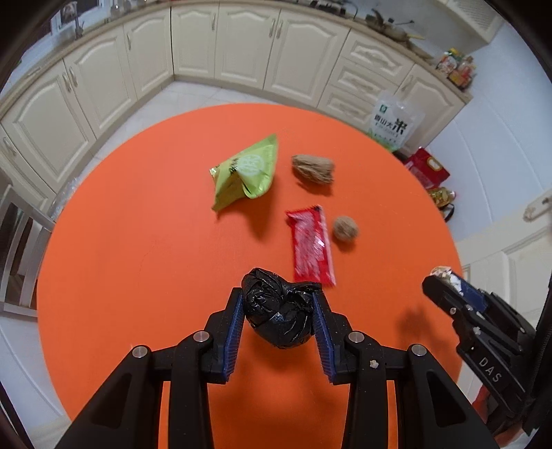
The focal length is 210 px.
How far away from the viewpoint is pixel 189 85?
1278mm

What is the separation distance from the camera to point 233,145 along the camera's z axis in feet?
0.79

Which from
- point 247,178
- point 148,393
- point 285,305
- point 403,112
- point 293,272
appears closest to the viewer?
point 148,393

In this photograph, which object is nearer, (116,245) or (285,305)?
(285,305)

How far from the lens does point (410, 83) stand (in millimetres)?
808

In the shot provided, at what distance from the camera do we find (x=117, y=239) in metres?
0.18

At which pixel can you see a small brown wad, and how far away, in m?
(345,228), 0.200 m

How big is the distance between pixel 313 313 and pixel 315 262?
0.09 m

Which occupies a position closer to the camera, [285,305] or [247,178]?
[285,305]

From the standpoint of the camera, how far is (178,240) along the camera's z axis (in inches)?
7.43

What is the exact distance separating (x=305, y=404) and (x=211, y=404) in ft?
0.27

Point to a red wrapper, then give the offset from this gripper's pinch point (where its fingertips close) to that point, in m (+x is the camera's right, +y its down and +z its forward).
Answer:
(311, 245), offset (0.033, -0.031, 0.072)

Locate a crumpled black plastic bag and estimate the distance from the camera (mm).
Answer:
(278, 316), 113 mm

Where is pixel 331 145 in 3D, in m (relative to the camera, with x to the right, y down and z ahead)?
(0.077, -0.132, 0.270)

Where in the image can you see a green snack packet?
[245, 171]

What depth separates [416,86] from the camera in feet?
2.61

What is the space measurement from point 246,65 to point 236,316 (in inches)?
62.63

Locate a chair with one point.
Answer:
[17, 242]

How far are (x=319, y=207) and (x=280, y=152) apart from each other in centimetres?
9.1

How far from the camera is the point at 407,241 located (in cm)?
23.9

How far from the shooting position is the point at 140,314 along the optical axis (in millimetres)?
158

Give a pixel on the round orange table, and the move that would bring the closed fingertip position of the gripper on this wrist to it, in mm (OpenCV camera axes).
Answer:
(138, 259), offset (-130, -18, 44)

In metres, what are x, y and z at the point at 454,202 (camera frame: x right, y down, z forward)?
(0.887, -0.192, 0.784)
